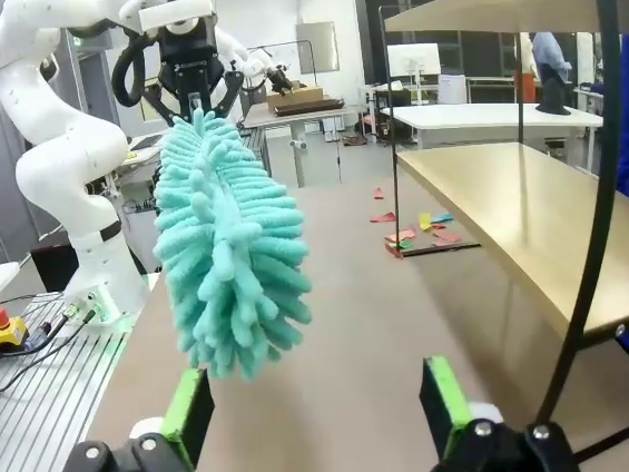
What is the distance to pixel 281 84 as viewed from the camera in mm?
2248

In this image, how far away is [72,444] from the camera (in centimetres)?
48.0

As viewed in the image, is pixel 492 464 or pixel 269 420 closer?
pixel 492 464

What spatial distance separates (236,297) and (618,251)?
0.279 metres

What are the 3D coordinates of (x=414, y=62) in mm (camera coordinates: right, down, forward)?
(1382, -2374, 5053)

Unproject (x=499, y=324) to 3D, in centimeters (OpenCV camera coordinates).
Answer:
(22.1, 10.3, 43.7)

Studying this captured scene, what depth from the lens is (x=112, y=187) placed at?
2.201 meters

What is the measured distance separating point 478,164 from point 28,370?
2.882 feet

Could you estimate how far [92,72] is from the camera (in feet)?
16.202

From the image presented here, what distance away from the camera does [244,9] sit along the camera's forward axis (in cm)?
554.1

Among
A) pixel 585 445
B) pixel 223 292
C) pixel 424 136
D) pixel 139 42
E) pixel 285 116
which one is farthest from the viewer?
pixel 285 116

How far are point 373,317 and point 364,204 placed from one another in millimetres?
383

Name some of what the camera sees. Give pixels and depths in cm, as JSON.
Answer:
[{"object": "duster", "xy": [226, 241], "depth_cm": 15.7}, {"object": "shelf", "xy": [521, 217], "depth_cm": 31.7}]

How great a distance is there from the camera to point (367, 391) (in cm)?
37.5

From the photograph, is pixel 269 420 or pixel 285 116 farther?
pixel 285 116

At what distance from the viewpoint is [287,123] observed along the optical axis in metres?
2.059

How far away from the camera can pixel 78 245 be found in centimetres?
70.9

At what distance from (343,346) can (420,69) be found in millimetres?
5438
